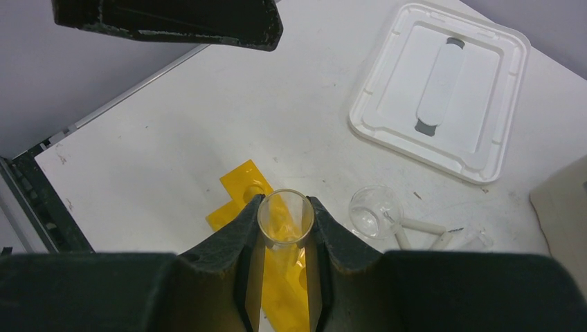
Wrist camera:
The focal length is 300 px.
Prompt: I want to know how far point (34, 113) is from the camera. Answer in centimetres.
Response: 41.4 centimetres.

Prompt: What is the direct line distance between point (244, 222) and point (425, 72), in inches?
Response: Roughly 18.2 inches in a straight line.

